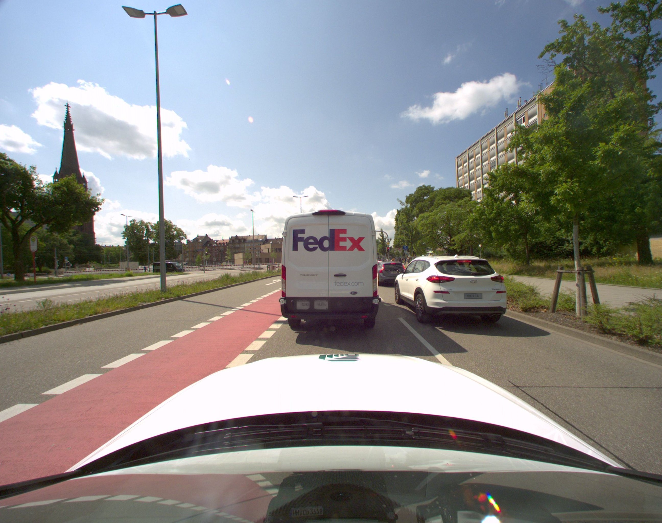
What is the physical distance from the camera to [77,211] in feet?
77.0

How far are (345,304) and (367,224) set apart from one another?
1.62 metres

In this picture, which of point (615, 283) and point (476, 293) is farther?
point (615, 283)

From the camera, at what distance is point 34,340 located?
16.1 ft

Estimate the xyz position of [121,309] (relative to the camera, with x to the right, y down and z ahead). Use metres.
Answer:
(-6.54, 1.48, 7.57)

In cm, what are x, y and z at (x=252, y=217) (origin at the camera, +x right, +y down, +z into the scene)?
(-1781, -903, 5328)

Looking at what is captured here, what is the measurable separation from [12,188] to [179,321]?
2860 cm

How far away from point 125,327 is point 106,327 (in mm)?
390

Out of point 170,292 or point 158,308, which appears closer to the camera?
point 158,308

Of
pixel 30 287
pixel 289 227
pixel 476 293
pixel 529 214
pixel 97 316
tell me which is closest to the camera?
pixel 289 227

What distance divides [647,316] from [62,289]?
27.8 m

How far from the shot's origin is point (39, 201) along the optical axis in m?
21.6

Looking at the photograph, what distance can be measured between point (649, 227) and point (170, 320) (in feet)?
71.7

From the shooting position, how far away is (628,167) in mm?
5265

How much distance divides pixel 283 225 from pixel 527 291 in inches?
279

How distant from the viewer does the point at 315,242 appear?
4.93m

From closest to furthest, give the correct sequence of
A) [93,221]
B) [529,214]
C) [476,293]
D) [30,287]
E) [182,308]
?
[476,293]
[529,214]
[182,308]
[30,287]
[93,221]

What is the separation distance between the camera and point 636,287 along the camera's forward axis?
366 inches

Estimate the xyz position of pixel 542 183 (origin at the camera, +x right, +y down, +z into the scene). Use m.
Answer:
(4.84, -1.77, 5.80)

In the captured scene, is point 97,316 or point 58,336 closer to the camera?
point 58,336

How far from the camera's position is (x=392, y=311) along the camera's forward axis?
7416mm

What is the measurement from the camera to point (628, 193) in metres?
12.5

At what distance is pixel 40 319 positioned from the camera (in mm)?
5773
